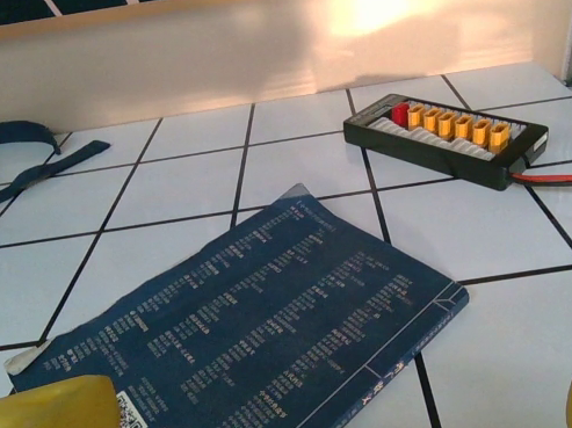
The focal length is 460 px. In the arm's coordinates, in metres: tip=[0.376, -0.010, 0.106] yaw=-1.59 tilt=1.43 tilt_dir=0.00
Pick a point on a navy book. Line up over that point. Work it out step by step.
Navy book: at (248, 352)
Going straight down, the gripper lands: below the image
Error right in the image ≈ -0.052 m
Error up in the image ≈ 0.085 m
Image right, in the arm's axes = (cos(yaw), sin(yaw)) = (cos(-1.59), sin(-1.59)) = (-0.019, -1.000)
Image up, in the arm's axes = (-sin(yaw), cos(yaw)) = (1.000, -0.019)
Move = error right × image right + error up × image up = -0.052 × (-0.019, -1.000) + 0.085 × (1.000, -0.019) = (0.086, 0.050) m
Target = tip + move = (0.376, -0.010) + (0.086, 0.050) = (0.462, 0.040) m
Distance to move = √(0.086² + 0.050²) = 0.099 m
Lined up before moving (within 0.02 m)? 0.099 ≥ 0.02, so no
